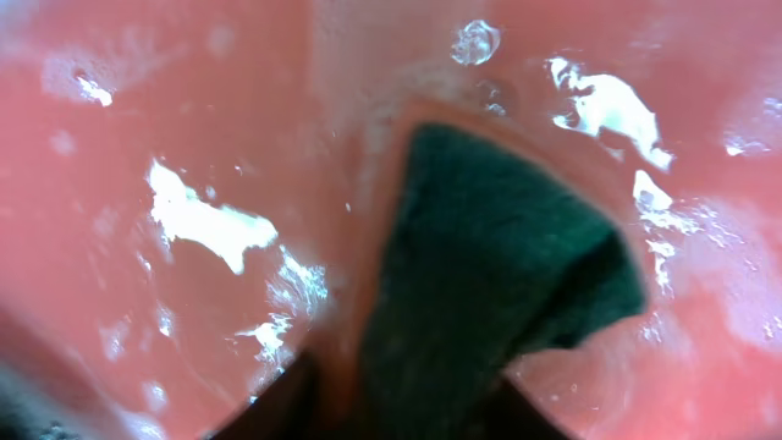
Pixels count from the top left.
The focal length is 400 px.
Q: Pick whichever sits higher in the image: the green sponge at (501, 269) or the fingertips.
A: In the image, the green sponge at (501, 269) appears higher than the fingertips.
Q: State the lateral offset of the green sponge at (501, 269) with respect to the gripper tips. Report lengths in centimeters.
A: From here, 2.2cm right.
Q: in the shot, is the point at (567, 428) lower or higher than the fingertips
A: In the shot, the point at (567, 428) appears lower than the fingertips.
